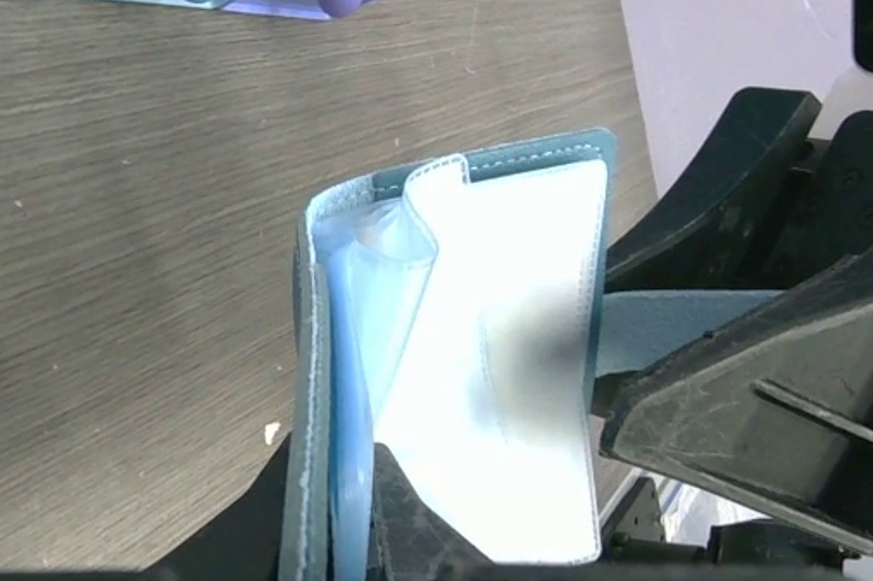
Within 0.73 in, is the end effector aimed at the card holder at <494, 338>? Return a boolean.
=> False
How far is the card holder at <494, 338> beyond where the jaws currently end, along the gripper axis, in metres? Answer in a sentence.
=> Moving straight along its axis, the tool tip reaches the level of the card holder at <494, 338> after 0.02 m.
